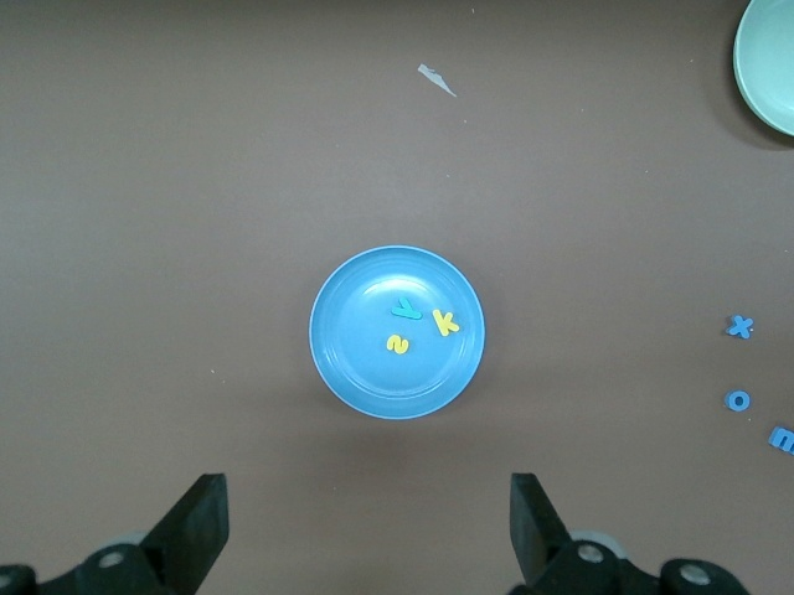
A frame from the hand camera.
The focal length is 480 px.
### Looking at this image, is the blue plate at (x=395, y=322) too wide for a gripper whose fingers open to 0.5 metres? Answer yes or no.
no

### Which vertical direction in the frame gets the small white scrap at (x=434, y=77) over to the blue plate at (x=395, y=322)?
down

